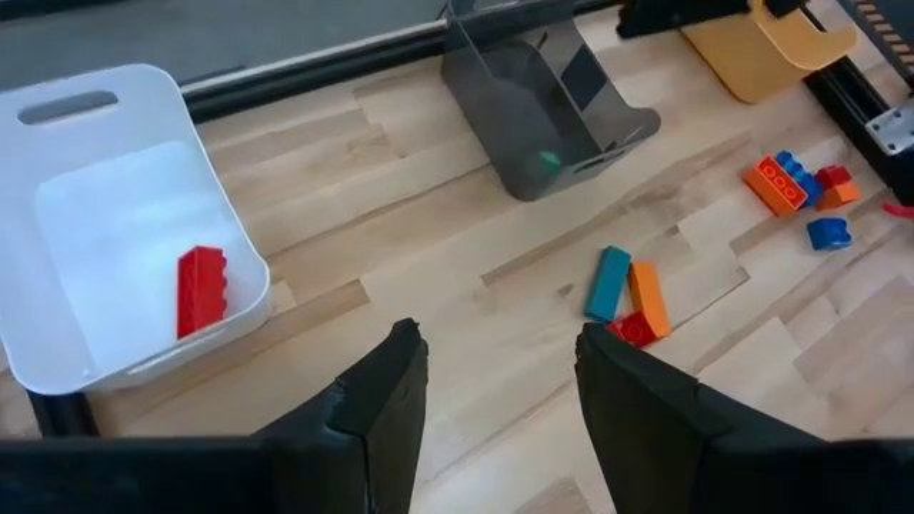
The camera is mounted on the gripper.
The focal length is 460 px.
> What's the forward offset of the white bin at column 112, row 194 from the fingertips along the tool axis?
26 cm.
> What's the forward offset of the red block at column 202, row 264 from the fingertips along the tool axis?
21 cm.
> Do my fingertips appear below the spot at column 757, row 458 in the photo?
No.
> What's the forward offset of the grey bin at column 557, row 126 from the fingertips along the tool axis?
41 cm.
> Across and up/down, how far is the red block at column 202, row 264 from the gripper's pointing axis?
Left 19 cm and down 6 cm.
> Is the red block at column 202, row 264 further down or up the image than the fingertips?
Up.
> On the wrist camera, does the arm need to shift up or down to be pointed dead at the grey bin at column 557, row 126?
Up.
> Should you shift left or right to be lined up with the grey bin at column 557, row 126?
Right.
